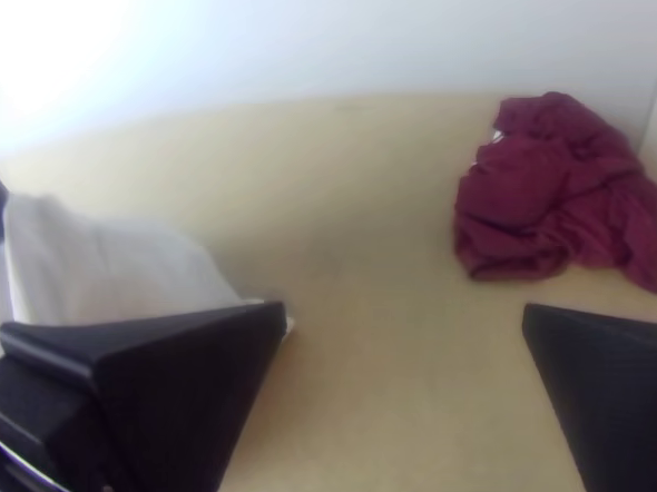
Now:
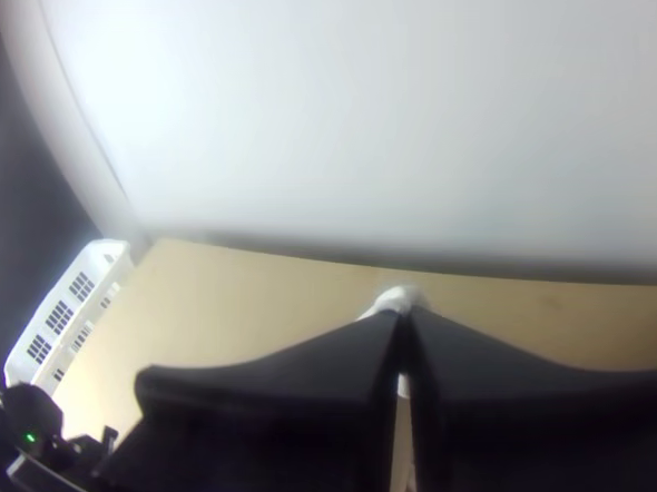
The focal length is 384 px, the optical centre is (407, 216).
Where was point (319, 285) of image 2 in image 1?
[114, 142]
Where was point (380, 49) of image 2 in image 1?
out of view
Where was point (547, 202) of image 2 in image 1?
[341, 30]
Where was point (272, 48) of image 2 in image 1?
out of view
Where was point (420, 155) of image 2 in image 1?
[215, 0]
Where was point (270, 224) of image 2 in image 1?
[88, 126]
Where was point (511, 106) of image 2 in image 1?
out of view
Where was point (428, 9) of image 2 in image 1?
out of view
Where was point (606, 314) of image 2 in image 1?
[412, 110]
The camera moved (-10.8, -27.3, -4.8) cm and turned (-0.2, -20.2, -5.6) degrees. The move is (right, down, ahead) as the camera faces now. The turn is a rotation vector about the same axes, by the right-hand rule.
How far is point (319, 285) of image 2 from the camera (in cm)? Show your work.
Match in image 1: (114, 142)
Lens distortion: too large to triangulate
Estimated depth ≈ 63.9 cm
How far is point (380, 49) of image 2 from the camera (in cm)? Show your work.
Match in image 1: out of view, so can't triangulate
Estimated depth ≈ 50.5 cm
